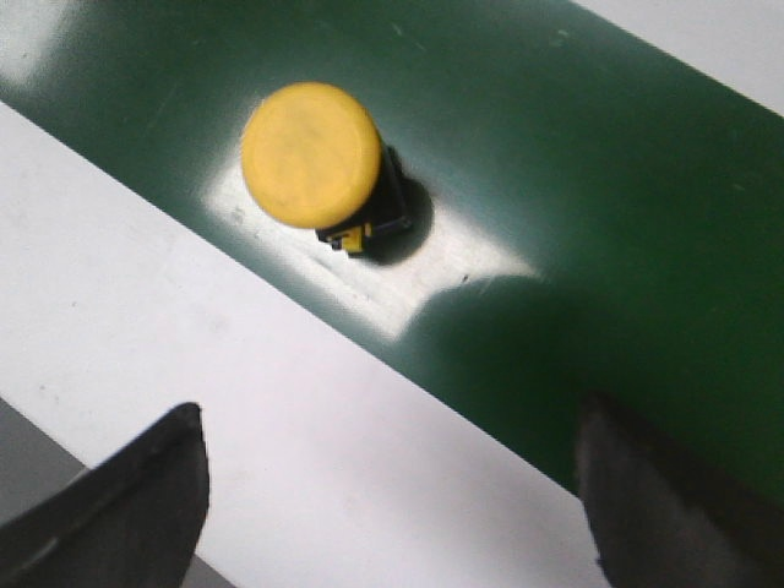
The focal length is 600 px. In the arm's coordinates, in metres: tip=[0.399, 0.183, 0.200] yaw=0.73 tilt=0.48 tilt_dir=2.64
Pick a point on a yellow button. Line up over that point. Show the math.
Yellow button: pixel (311, 143)
Spot straight below the gripper: (453, 391)
Error right in the picture ≈ -0.029 m
Error up in the picture ≈ 0.073 m
Picture right, in the arm's axes = (cos(yaw), sin(yaw)) = (cos(0.73), sin(0.73)) = (0.745, 0.667)
Picture up, in the arm's axes = (-sin(yaw), cos(yaw)) = (-0.667, 0.745)
Move = error right × picture right + error up × picture up = -0.029 × (0.745, 0.667) + 0.073 × (-0.667, 0.745) = (-0.070, 0.035) m
Goal = tip + move = (0.399, 0.183) + (-0.070, 0.035) = (0.329, 0.218) m
Length of the move = √((-0.070)² + 0.035²) = 0.078 m
Lined up to begin with (within 0.02 m)? 0.078 ≥ 0.02, so no
